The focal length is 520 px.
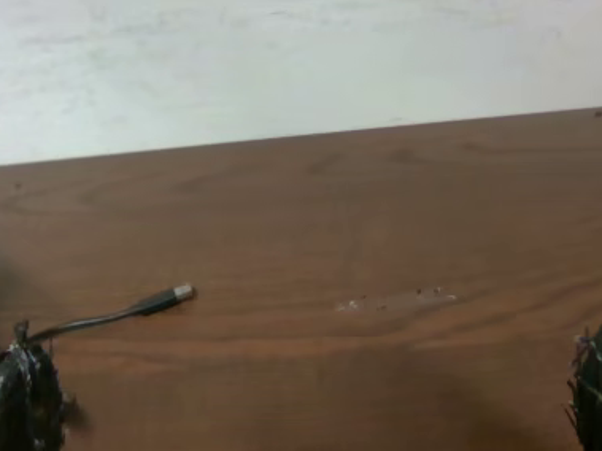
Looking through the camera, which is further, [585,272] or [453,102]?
[453,102]

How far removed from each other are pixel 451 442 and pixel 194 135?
1.498ft

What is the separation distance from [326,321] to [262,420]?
3.22 inches

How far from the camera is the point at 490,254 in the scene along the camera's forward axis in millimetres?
380

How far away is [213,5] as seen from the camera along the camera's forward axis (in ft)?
1.742

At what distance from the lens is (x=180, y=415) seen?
0.298 meters

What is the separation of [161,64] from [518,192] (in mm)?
392

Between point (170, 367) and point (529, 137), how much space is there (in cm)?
42.3

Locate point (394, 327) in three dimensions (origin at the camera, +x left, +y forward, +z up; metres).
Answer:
(-0.060, 0.332, -0.066)

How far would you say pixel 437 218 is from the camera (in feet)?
1.410

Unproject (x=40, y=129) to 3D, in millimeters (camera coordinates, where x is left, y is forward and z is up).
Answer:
(305, 603, 113)

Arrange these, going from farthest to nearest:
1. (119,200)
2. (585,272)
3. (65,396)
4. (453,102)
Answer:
1. (453,102)
2. (119,200)
3. (585,272)
4. (65,396)

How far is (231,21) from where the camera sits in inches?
21.26

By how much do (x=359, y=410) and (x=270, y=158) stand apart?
1.128 feet

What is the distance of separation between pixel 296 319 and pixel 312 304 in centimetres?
1.8

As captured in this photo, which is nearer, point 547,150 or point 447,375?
point 447,375

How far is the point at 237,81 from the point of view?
1.886 ft

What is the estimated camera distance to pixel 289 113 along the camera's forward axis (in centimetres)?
59.5

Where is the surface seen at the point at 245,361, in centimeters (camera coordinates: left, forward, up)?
(3.5, 32.6, -8.5)

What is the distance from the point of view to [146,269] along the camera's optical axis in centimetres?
42.2

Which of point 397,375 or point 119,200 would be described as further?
point 119,200

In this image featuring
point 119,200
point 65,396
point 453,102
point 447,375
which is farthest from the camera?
point 453,102

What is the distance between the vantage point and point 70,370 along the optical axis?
0.339 metres
